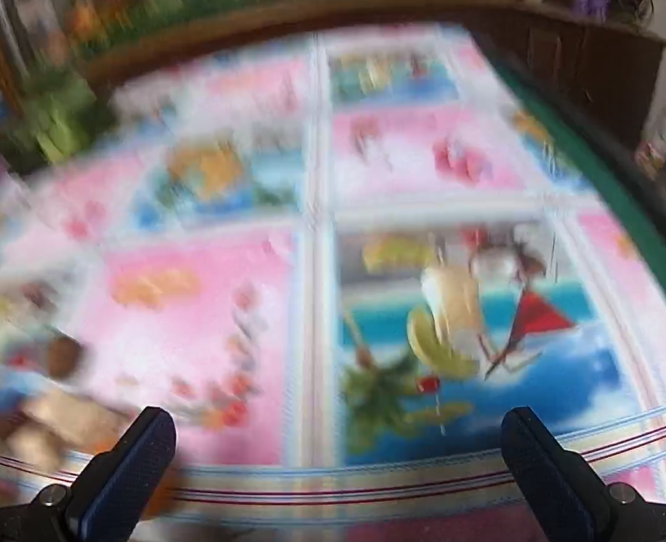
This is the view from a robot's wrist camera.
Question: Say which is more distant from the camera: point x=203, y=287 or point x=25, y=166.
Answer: Point x=25, y=166.

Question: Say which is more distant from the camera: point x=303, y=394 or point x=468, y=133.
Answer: Point x=468, y=133.

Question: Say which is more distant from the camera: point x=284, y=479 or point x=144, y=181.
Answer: Point x=144, y=181.

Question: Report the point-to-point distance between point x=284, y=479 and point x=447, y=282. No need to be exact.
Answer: Approx. 11 cm.

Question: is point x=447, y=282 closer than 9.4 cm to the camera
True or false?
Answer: False.

